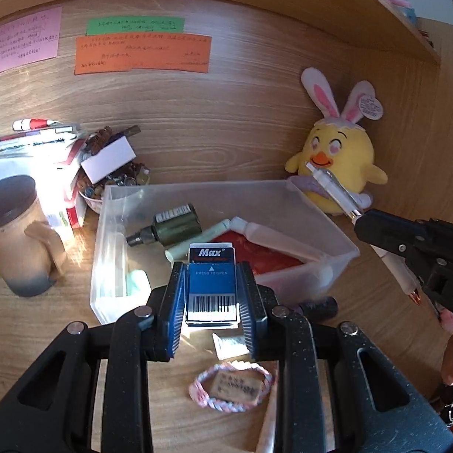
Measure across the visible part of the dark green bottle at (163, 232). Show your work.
Real size ≈ 4.2 cm
Opposite edges: (156, 214), (169, 247)
Size in the image = √((169 − 156)² + (247 − 214)²) = 35 px
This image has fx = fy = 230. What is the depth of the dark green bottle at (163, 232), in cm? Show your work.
Depth = focal length × real size ÷ size in the image = 230 × 4.2 ÷ 35 = 27.6 cm
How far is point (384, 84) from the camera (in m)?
0.291
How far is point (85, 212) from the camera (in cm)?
32.0
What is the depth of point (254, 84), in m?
0.345
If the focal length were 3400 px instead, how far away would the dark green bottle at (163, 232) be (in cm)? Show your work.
Depth = focal length × real size ÷ size in the image = 3400 × 4.2 ÷ 35 = 408.0 cm
